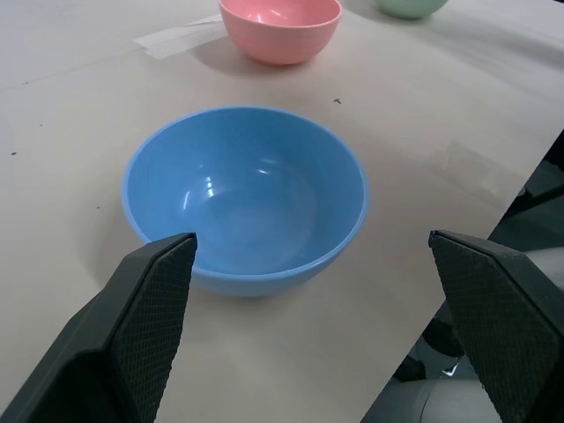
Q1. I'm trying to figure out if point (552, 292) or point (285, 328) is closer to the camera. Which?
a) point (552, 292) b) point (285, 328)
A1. a

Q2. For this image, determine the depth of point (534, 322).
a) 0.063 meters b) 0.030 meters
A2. a

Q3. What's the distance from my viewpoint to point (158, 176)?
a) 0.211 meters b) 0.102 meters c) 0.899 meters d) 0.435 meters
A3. a

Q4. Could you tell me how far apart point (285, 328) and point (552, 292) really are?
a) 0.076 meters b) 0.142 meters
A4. b

